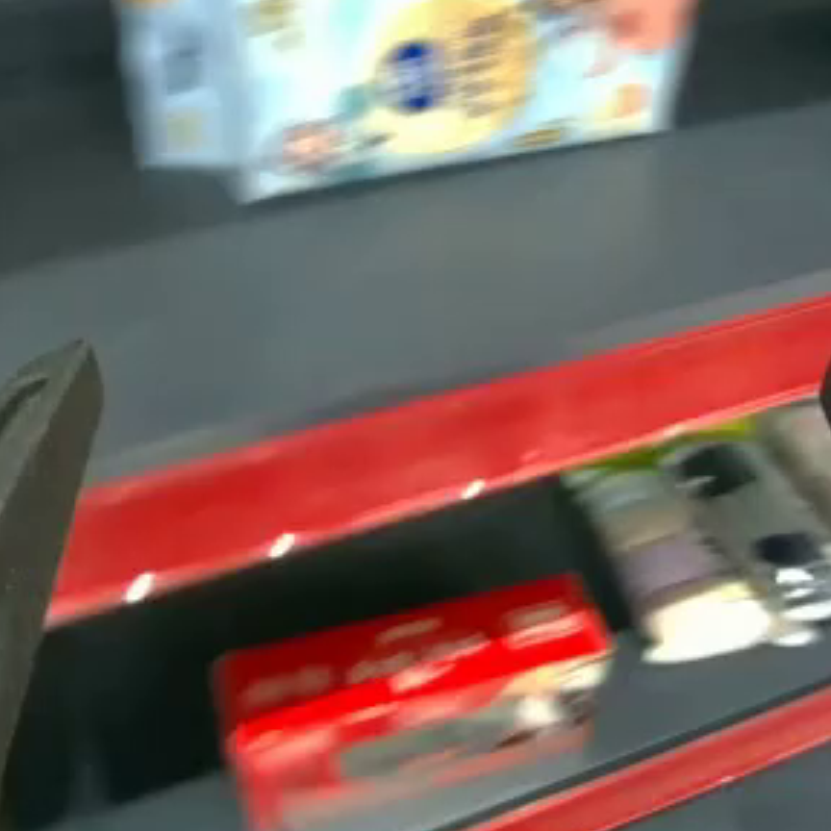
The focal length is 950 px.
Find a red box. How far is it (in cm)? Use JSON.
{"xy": [382, 708], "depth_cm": 58.8}
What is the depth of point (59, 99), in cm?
52.0
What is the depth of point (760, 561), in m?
0.740
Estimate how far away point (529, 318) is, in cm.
36.5
